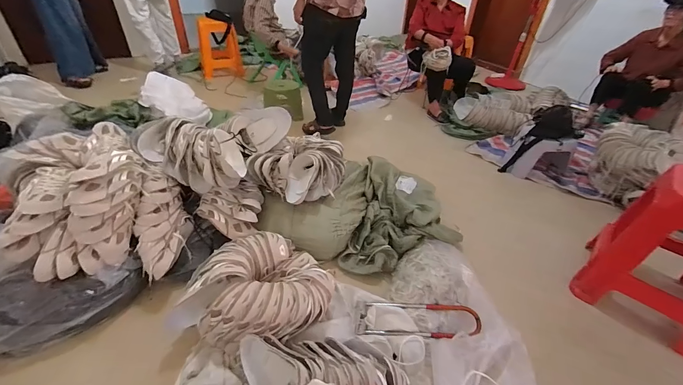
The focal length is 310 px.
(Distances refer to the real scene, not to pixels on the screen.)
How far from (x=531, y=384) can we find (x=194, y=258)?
1.13 m

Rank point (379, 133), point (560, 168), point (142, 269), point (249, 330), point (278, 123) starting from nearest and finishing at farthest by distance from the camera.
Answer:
point (249, 330) < point (142, 269) < point (278, 123) < point (560, 168) < point (379, 133)

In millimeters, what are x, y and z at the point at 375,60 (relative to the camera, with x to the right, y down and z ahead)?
(288, -1126, 2654)

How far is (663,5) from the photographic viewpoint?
1572 mm

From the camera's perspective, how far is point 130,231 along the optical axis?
1.02 m

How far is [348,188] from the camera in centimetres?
130.8

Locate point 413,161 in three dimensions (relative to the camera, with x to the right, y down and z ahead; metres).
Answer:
(0.471, -0.205, 2.044)

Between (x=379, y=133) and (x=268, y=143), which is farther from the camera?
(x=379, y=133)

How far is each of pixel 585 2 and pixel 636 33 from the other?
20.12 inches

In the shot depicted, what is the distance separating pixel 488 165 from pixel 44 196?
1950mm

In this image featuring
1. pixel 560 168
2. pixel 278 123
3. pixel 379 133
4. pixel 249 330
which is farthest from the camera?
pixel 379 133

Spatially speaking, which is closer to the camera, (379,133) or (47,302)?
(47,302)

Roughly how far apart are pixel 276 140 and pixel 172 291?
667mm

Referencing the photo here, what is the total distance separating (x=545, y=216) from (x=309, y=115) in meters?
1.56

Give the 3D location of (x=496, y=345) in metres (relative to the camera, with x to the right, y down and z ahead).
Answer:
(0.471, 0.463, 0.947)

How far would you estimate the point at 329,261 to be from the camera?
1234 mm

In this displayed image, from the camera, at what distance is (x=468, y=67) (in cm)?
206.9

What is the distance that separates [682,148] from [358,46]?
83.72 inches

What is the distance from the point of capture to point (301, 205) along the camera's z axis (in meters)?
1.25

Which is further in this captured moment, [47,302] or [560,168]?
[560,168]

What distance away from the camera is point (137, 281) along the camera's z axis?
100.8 cm

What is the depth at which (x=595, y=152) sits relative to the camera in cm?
151.0

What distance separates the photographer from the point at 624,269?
92.6cm
